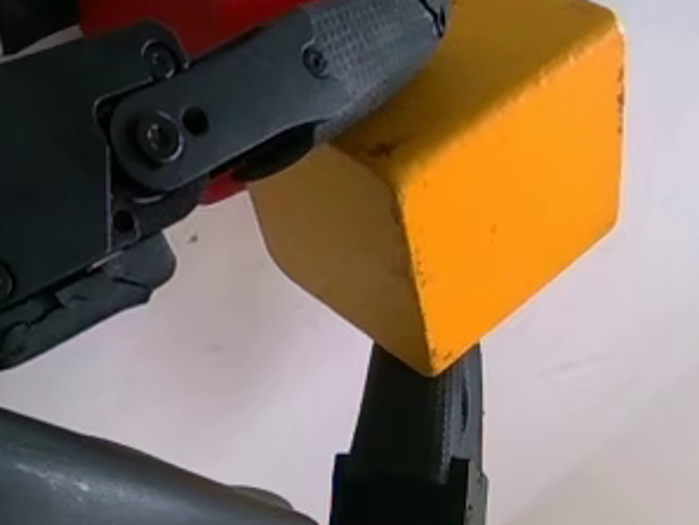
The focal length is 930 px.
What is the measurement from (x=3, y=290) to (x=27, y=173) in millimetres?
11

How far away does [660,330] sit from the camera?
699 mm

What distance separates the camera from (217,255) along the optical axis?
276 millimetres

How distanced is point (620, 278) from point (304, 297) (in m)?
0.289

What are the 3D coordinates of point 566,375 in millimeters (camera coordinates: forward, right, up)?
(602, 136, -72)

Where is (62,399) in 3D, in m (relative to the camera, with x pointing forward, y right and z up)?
(0.265, -0.085, -0.040)

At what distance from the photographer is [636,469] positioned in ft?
3.423

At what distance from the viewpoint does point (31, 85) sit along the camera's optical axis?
8.6 cm

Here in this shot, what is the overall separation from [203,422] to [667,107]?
265 millimetres

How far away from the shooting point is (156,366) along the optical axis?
289mm

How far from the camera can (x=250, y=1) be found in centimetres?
15.5

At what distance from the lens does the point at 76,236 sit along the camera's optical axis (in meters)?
0.090

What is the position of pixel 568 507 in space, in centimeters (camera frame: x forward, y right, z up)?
(100.4, 23.1, -26.1)

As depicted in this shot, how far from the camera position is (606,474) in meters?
1.035

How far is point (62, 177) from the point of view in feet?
0.289
